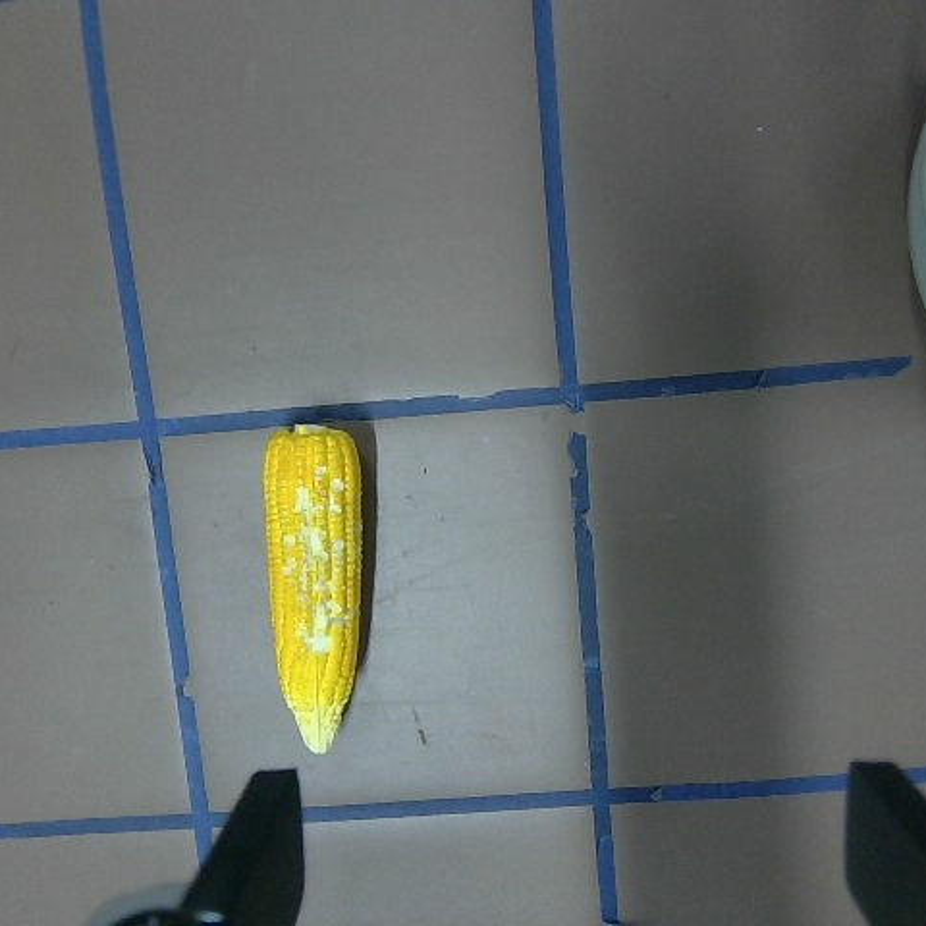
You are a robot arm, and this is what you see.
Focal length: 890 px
Ignore everything else; how wide is the corn?
Answer: Around 1.8 inches across.
Looking at this picture, how long is the corn?
Answer: Estimated 7.1 inches.
